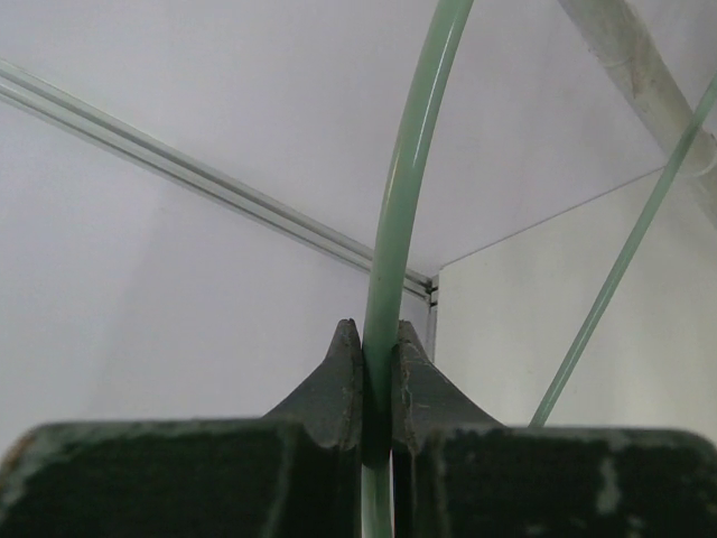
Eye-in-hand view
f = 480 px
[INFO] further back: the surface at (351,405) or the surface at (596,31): The surface at (596,31).
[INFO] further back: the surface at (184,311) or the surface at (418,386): The surface at (184,311).
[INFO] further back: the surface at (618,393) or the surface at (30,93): The surface at (30,93).
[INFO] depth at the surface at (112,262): 58.9 centimeters.
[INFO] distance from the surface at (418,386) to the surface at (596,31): 18.6 centimeters.
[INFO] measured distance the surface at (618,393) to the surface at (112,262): 59.8 centimeters.
